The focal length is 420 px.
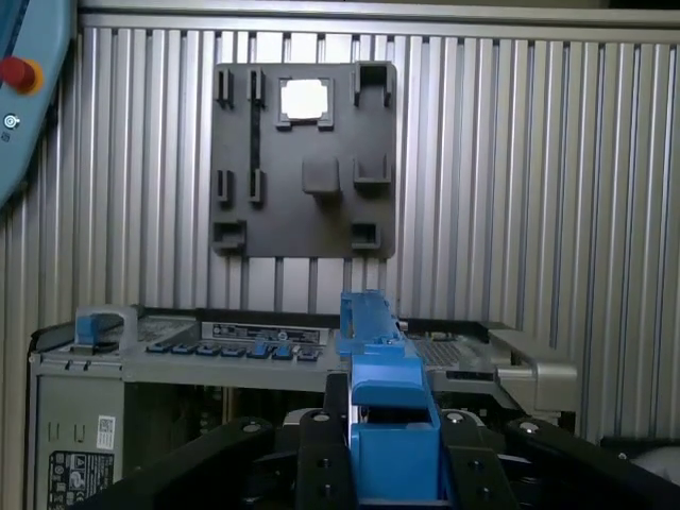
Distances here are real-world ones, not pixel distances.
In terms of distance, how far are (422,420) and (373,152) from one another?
0.40 m

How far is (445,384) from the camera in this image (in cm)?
32.0

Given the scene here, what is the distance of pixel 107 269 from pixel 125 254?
2.7cm

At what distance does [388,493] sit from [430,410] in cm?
2.2

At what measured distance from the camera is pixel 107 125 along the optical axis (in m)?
0.47

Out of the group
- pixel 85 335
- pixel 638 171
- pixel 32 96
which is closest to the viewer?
pixel 85 335

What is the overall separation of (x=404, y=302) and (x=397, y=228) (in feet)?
0.28

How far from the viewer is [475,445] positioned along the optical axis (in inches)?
3.69

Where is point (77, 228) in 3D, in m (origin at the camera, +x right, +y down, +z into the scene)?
(-0.310, -0.033, 0.482)

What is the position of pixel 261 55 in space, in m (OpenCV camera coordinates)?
(-0.092, -0.231, 0.474)

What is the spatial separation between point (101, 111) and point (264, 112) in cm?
19.0

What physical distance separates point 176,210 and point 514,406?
39.8 cm

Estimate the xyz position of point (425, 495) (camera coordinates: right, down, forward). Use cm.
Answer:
(1.9, 5.4, 9.3)

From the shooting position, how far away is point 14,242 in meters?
0.48

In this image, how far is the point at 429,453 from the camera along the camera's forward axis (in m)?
0.10

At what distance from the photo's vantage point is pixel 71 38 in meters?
0.45

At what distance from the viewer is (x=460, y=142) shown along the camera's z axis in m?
0.47

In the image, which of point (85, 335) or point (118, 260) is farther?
point (118, 260)

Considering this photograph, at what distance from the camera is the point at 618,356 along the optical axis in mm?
475

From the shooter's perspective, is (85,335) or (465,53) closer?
(85,335)

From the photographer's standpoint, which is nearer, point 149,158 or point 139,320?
point 139,320

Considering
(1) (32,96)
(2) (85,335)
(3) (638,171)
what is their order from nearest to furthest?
1. (2) (85,335)
2. (1) (32,96)
3. (3) (638,171)

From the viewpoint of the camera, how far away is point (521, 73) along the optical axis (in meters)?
0.47
